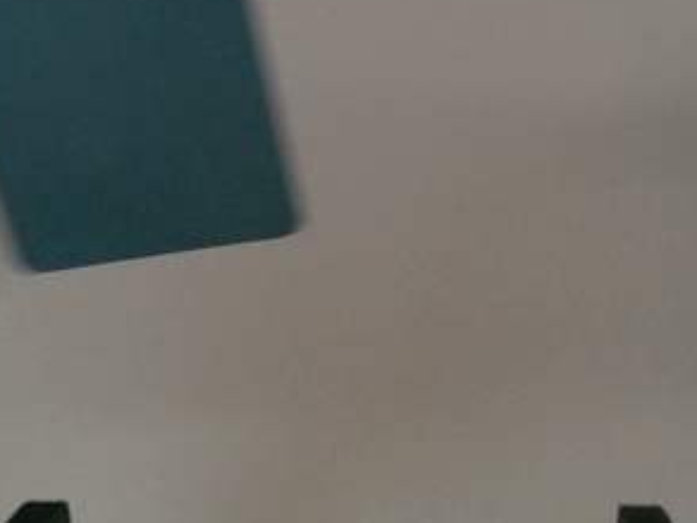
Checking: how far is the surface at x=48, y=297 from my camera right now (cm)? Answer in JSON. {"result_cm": 52.7}
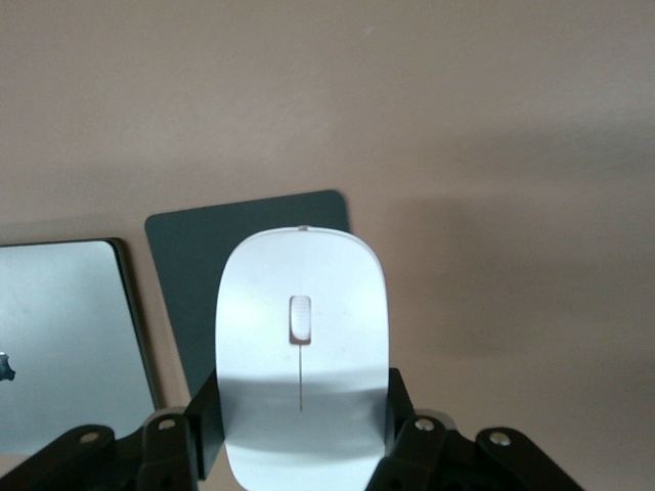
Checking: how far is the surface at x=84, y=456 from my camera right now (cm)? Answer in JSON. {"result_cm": 9.8}
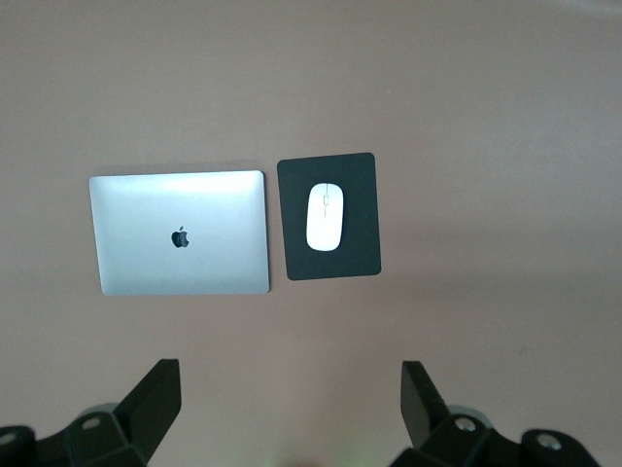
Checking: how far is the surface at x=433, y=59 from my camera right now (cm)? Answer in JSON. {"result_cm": 60.0}
